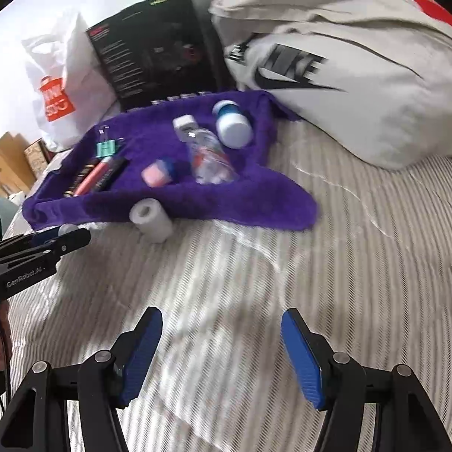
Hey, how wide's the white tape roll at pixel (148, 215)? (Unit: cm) Somewhere near 2.7 cm.
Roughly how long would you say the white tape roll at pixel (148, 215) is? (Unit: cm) About 4.3 cm, I think.
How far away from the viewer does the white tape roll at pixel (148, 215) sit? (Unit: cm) Maybe 19.3 cm.
